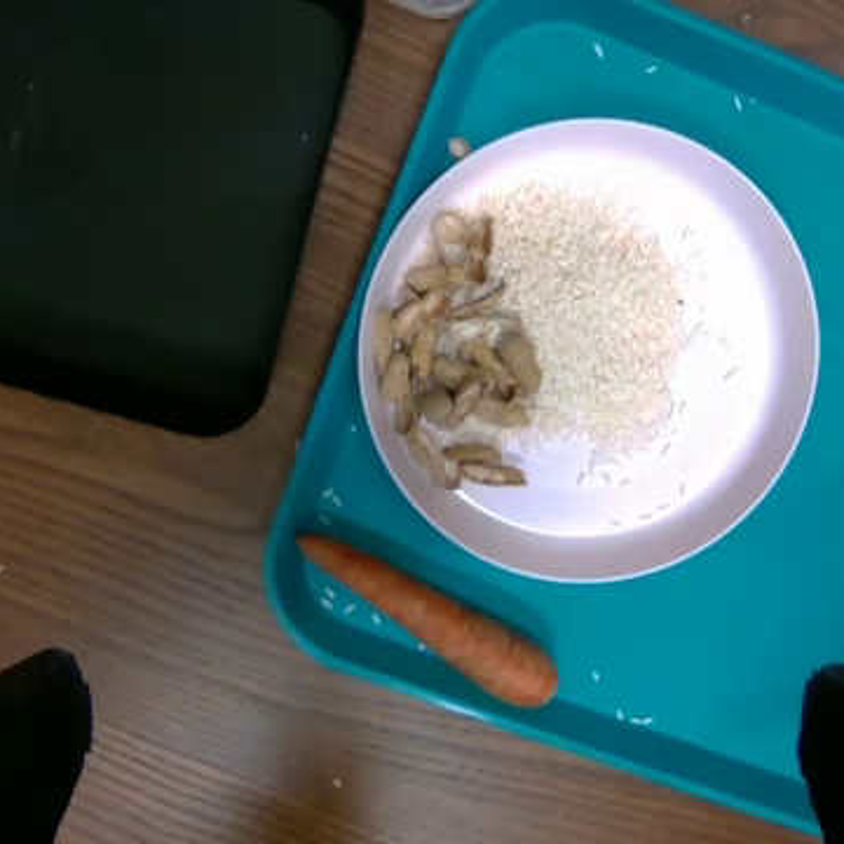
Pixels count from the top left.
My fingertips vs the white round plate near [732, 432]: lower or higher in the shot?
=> lower
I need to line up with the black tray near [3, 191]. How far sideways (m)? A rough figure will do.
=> left 0.18 meters
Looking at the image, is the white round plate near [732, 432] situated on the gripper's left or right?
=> right
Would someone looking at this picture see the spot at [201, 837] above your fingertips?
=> no
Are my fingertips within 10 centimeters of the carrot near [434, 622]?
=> no
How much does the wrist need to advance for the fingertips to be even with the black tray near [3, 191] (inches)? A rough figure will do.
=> 10 inches
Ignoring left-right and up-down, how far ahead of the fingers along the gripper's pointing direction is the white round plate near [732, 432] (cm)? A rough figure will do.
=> 22 centimeters
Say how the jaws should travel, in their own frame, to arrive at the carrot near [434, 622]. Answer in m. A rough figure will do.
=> left 0.01 meters, then down 0.14 meters, then forward 0.18 meters
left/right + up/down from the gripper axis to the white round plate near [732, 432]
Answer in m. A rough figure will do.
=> right 0.12 meters, then down 0.08 meters
